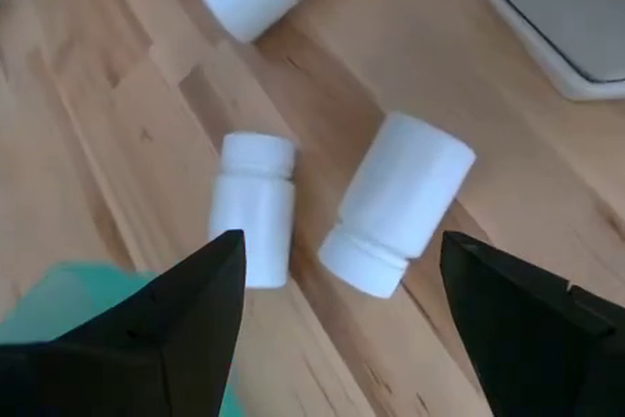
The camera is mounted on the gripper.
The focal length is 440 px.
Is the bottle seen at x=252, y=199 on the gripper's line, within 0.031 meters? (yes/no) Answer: No
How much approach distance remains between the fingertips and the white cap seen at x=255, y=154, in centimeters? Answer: Approximately 9.9 centimeters
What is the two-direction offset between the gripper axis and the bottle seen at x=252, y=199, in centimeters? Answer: Left: 3.6 centimeters; down: 2.8 centimeters
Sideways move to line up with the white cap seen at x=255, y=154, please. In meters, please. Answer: Left: 0.035 meters
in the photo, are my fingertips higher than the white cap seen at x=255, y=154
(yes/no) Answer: No
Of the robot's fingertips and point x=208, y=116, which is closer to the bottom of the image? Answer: The robot's fingertips
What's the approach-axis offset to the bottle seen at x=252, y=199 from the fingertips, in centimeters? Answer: Approximately 8.9 centimeters
